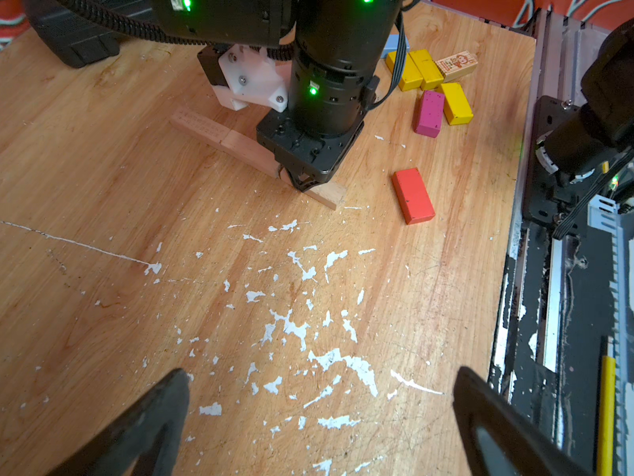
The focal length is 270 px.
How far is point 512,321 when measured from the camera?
0.915ft

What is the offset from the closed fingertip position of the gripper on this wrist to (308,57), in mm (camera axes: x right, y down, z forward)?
(-7, -153, 66)

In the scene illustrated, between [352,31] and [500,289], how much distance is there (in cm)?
27.9

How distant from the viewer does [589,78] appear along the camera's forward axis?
258 millimetres

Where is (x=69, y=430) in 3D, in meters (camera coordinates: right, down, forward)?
(-0.208, 0.151, 0.232)

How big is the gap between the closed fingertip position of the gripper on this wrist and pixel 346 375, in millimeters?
175

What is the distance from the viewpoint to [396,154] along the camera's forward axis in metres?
0.341

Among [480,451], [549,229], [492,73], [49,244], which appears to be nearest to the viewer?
[480,451]

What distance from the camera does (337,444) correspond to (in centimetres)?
23.7

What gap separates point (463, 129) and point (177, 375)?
1.340 feet

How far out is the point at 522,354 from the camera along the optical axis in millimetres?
268

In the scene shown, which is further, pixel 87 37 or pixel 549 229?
pixel 87 37

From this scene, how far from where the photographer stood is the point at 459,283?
288 millimetres

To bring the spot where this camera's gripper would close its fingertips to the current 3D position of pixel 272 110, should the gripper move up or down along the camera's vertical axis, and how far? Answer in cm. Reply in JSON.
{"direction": "up", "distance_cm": 14.5}

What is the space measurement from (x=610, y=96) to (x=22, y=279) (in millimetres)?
593

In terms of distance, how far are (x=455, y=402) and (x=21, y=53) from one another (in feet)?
2.010

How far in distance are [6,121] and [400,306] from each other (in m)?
0.515

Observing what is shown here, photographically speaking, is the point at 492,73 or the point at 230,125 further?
the point at 492,73

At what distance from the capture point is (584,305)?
284 mm

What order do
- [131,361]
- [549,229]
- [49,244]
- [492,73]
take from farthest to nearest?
1. [492,73]
2. [549,229]
3. [49,244]
4. [131,361]

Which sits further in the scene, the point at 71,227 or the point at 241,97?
the point at 71,227

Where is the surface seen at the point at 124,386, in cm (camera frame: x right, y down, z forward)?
(-17.1, 12.4, 24.4)

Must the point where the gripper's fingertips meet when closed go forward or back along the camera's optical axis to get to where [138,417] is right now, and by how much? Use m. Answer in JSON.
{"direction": "back", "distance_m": 0.023}

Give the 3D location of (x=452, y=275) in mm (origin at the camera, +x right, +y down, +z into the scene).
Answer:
(148, 38, 290)

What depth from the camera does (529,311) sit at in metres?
0.283

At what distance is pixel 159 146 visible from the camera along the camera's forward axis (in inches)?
12.95

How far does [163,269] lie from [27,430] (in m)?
0.154
